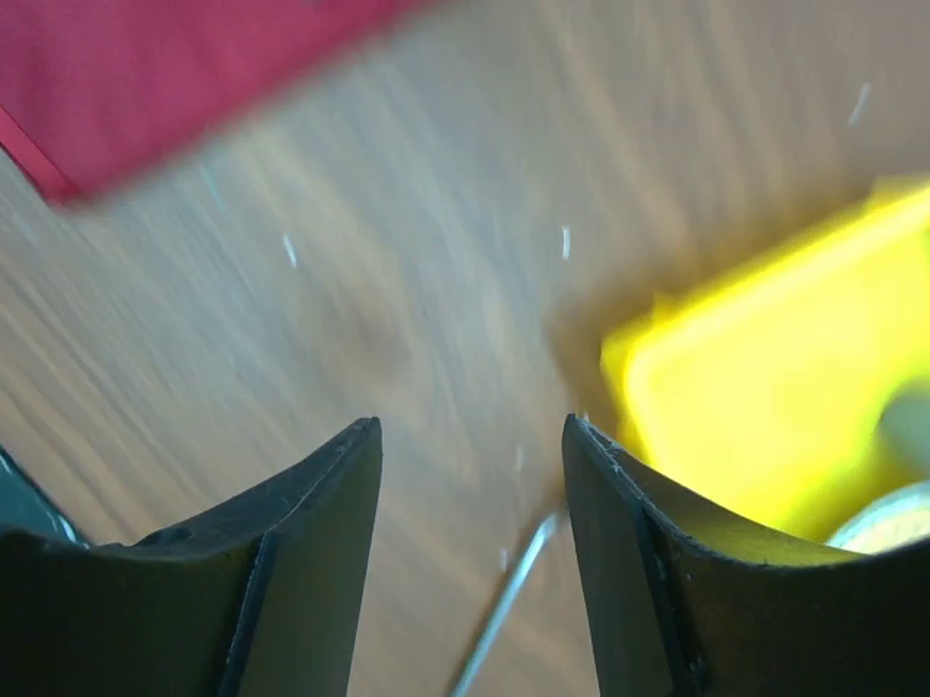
required lateral move for the yellow tray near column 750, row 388	Right.
the yellow tray distance from lens	14 inches.
